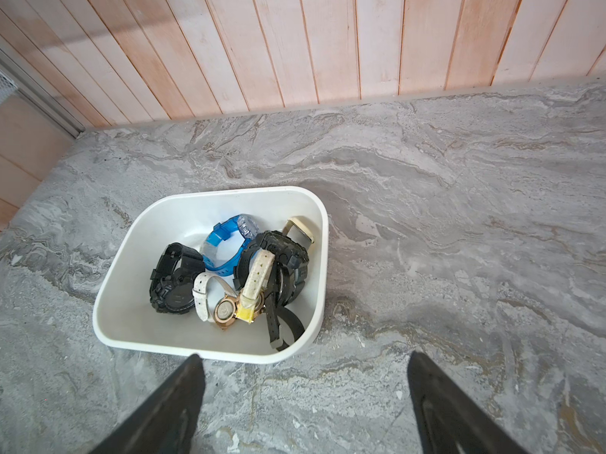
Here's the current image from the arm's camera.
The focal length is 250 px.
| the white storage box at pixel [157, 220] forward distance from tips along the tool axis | 0.232 meters |
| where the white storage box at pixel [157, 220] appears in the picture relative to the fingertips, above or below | above |
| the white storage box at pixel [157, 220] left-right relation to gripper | left |
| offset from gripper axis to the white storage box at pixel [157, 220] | left: 0.198 meters; down: 0.056 meters |
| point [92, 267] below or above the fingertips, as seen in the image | above |
